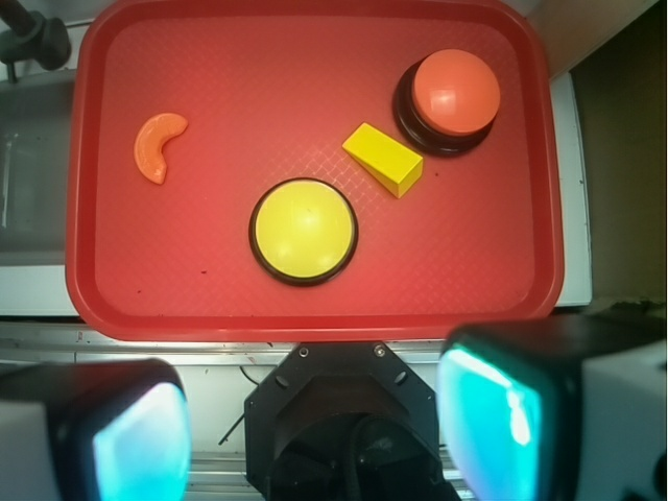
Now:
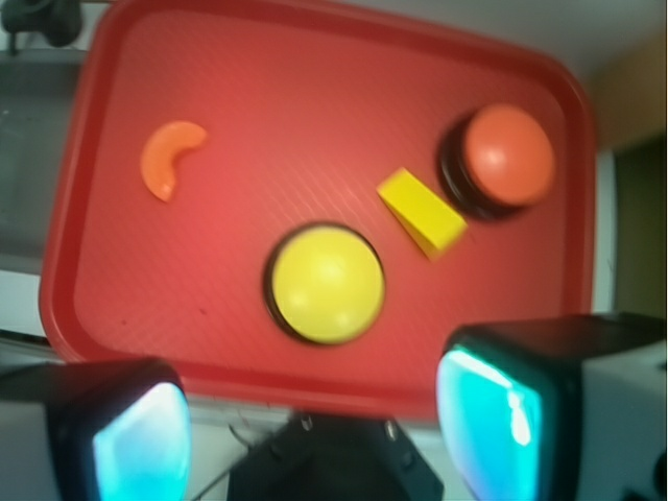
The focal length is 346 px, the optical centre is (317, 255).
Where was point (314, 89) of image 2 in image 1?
[274, 66]
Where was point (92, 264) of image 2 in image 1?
[106, 246]
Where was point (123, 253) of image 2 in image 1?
[131, 232]
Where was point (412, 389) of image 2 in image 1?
[399, 318]
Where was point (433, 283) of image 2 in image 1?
[405, 221]
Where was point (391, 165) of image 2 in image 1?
[353, 121]
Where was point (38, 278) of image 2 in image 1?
[62, 266]
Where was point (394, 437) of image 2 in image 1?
[384, 360]
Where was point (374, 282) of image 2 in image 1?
[345, 222]
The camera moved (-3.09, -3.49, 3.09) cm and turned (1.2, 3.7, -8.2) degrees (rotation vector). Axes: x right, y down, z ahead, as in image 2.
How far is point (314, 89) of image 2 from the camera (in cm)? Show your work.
Match in image 1: (274, 66)
Lens distortion: small
Corrected for the turn = (274, 66) rotated by (-1.2, -3.7, 8.2) degrees = (279, 68)
Shift in x = 279 − 314 = -35 px
Pixels from centre = 279 − 317 = -38 px
Depth = (focal length × move right − pixels from centre × move ahead) ÷ shift = (346 × (-3.09) − (-38) × 3.09) ÷ (-35) = (-1069.14 − (-117.42)) ÷ (-35) = -951.72 ÷ (-35) = 27.2 cm
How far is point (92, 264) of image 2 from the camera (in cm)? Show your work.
Match in image 1: (106, 246)
Lens distortion: too large to triangulate
Estimated depth ≈ 23.8 cm
